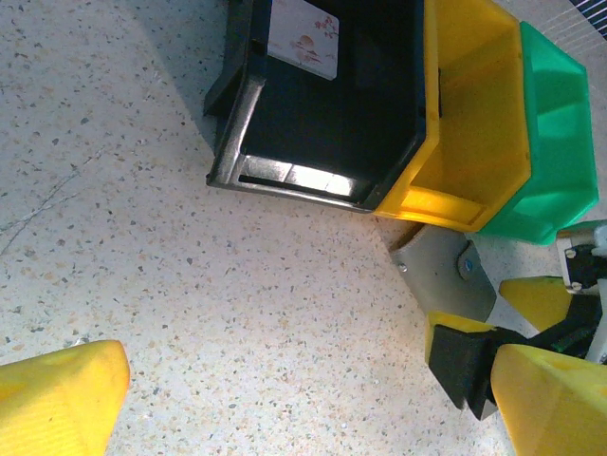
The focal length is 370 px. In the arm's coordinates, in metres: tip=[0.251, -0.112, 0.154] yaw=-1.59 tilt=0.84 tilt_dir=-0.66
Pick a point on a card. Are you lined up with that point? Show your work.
Card: at (303, 38)
Where the gripper would land if lowered straight down: (172, 320)
Error right in the picture ~ 0.080 m
Error up in the picture ~ 0.206 m
Picture right, in the arm's axes = (cos(yaw), sin(yaw)) = (cos(-1.59), sin(-1.59)) = (-0.019, -1.000)
Picture up, in the arm's axes = (-sin(yaw), cos(yaw)) = (1.000, -0.019)
Move = error right * picture right + error up * picture up = 0.080 * (-0.019, -1.000) + 0.206 * (1.000, -0.019) = (0.204, -0.084) m
New position = tip + move = (0.251, -0.112) + (0.204, -0.084) = (0.455, -0.196) m
Length of the move = sqrt(0.204**2 + (-0.084)**2) = 0.221 m
Lined up (within 0.02 m)? 0.221 >= 0.02, so no
